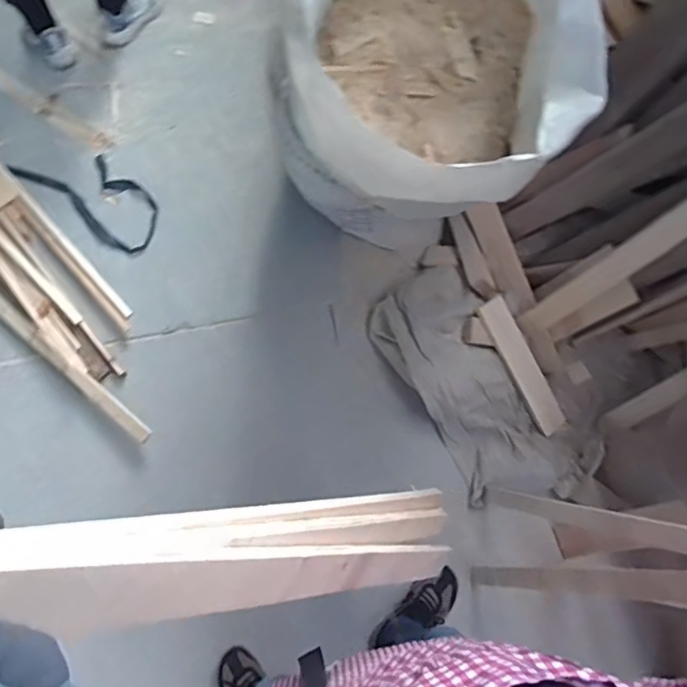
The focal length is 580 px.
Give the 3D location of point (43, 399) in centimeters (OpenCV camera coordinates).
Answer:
(-69.7, 12.9, 135.8)

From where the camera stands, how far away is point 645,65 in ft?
3.716

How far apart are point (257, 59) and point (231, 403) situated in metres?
0.954

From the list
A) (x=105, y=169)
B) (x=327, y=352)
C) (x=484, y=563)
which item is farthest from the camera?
(x=105, y=169)

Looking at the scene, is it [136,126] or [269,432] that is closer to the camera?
[269,432]

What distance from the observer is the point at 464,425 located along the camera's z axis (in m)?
1.327

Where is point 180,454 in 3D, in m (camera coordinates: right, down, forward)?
(-0.380, 0.258, 1.364)

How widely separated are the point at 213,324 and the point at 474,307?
63.5 cm

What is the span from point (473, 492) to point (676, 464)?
0.446 metres

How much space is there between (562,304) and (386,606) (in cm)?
79.3

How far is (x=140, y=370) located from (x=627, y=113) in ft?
3.934

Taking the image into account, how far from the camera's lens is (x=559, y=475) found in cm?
131.4

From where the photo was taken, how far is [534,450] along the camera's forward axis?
4.326ft

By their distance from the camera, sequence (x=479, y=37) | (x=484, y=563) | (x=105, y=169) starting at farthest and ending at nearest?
(x=105, y=169) → (x=484, y=563) → (x=479, y=37)

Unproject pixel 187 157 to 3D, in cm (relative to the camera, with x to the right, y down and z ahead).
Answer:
(-42.1, -50.5, 158.5)

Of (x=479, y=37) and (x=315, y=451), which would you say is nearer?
(x=479, y=37)

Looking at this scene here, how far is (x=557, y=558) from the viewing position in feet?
4.176

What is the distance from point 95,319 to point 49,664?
1227 millimetres

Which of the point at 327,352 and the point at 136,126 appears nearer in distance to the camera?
the point at 327,352

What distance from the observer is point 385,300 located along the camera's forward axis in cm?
141.8

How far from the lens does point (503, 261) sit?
1.398 metres

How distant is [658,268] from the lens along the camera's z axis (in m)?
1.234

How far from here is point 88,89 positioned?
164.9cm
